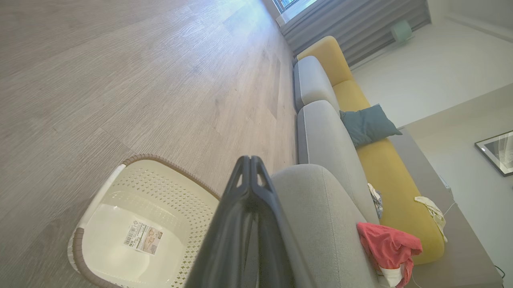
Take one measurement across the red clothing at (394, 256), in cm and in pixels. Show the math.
True size: about 17.2 cm
Edges: (361, 242), (413, 265)
Size in the image = sqrt((413 - 361)^2 + (265 - 242)^2) = 57 px
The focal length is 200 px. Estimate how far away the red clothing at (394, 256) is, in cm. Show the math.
Depth = focal length * true size / size in the image = 200 * 17.2 / 57 = 60.4 cm
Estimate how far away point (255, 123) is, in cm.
117.9
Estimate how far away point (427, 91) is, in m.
2.160
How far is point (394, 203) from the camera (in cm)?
136.6
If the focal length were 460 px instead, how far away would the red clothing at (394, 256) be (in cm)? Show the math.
Depth = focal length * true size / size in the image = 460 * 17.2 / 57 = 138.8 cm
